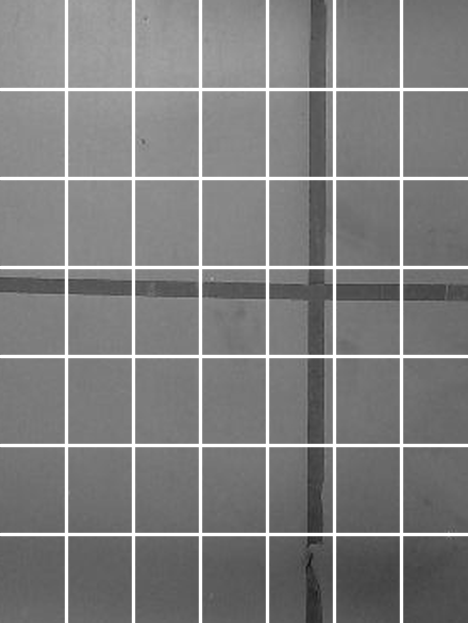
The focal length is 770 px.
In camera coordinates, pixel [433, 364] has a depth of 17.9 in.
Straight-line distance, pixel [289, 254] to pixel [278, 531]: 6.7 in.
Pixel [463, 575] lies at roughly 18.1 in from the camera.
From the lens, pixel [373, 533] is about 18.5 in away.
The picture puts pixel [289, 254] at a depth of 18.4 in.
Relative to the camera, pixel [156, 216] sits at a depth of 19.0 in.
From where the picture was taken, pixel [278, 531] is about 18.9 in away.
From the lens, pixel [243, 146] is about 18.5 in away.
